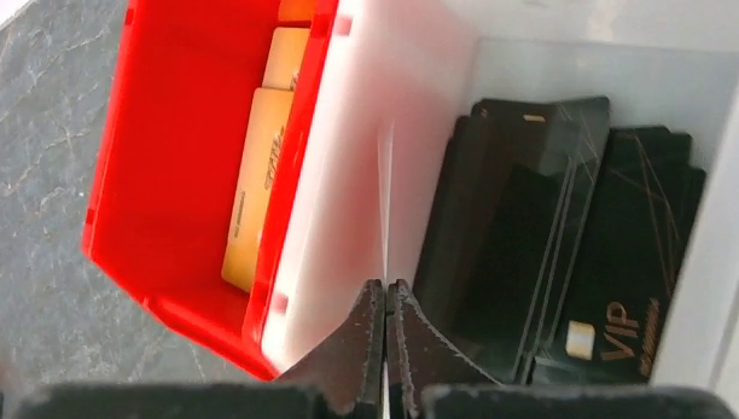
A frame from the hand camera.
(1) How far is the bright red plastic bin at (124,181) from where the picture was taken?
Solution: about 9.4 in
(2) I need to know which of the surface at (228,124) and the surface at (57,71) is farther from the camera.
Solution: the surface at (57,71)
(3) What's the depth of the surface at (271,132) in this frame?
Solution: about 10.8 in
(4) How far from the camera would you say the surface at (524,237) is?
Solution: about 7.6 in
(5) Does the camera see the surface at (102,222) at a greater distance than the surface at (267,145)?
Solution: no
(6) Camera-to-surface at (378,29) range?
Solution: about 6.5 in
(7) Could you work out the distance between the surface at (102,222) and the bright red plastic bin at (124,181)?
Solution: about 0.8 in
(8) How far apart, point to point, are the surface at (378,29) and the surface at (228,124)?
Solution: about 5.3 in
